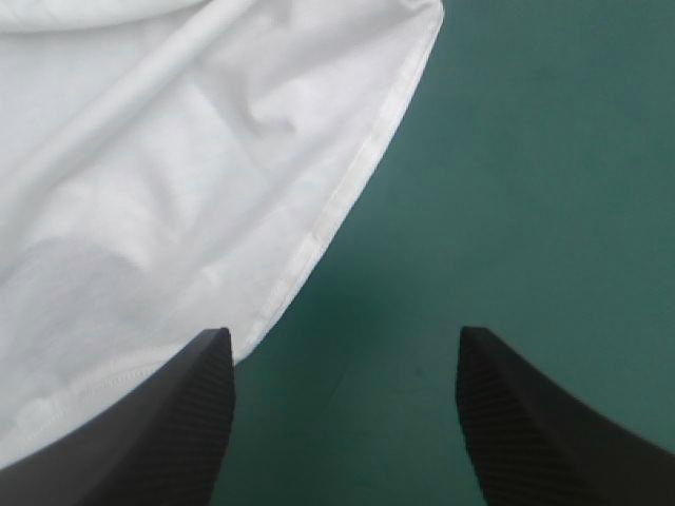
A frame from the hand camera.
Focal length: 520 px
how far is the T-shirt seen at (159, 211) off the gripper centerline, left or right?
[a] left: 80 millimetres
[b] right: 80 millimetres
a
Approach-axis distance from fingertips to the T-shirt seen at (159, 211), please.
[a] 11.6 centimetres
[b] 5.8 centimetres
a
